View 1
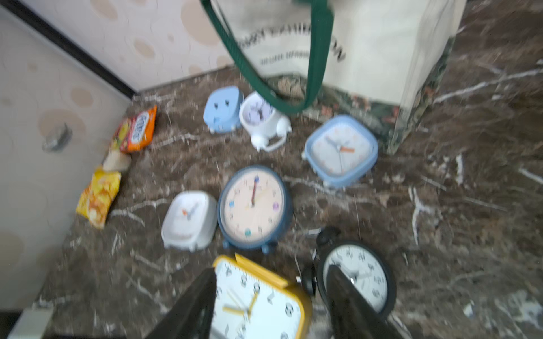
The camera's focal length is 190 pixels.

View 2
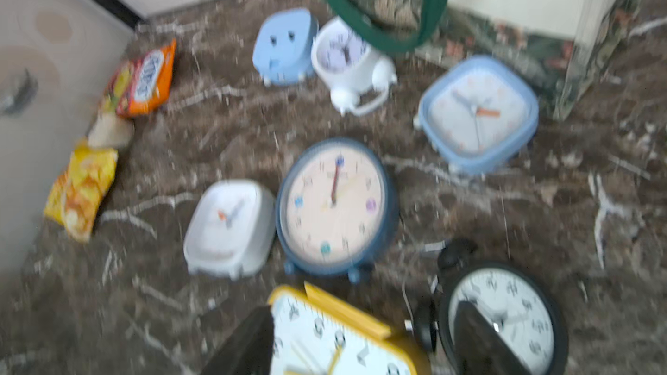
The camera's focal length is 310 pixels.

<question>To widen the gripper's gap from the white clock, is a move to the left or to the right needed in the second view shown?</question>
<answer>right</answer>
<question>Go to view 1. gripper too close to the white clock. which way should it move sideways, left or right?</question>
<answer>right</answer>
